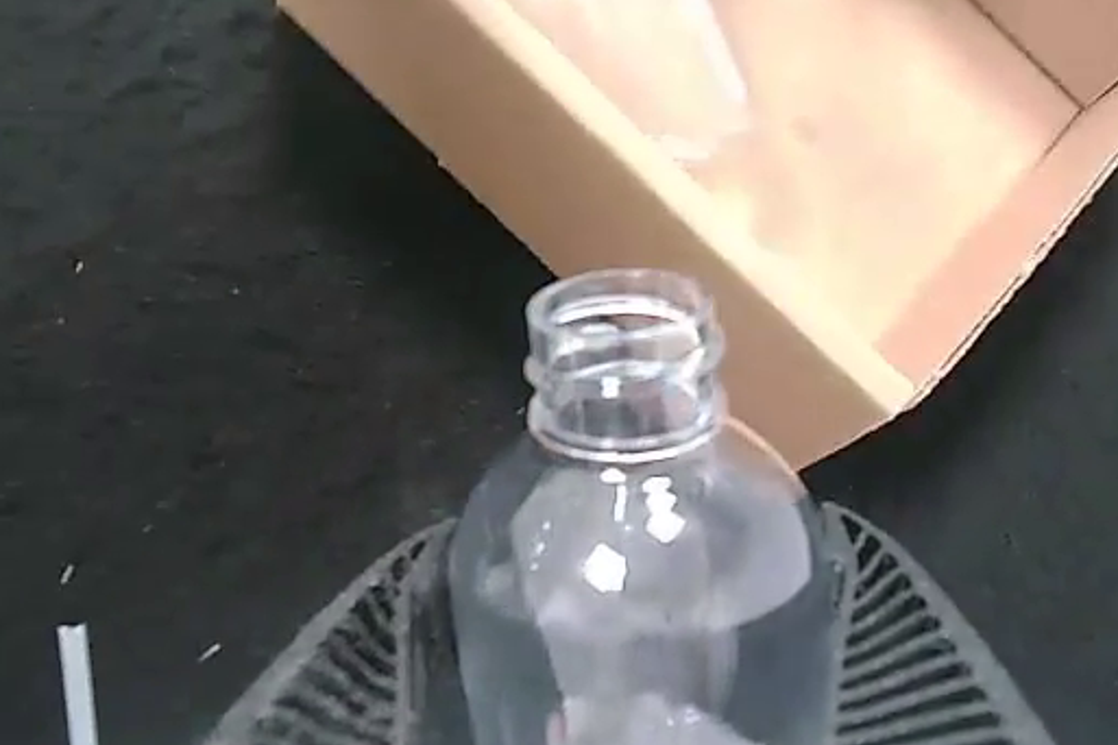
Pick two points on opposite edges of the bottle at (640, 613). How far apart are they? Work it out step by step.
Physical span ≈ 4.4 cm
Edges: (454, 613), (835, 613)
Span in pixels = 835 − 454 = 381 px
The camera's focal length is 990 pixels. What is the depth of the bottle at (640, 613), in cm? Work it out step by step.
Depth = focal length × physical span ÷ span in pixels = 990 × 4.4 ÷ 381 = 11.4 cm
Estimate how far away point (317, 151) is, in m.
0.210
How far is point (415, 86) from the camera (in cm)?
19.8
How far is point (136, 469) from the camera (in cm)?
18.3
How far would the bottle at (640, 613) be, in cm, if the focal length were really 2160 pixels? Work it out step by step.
Depth = focal length × physical span ÷ span in pixels = 2160 × 4.4 ÷ 381 = 24.9 cm
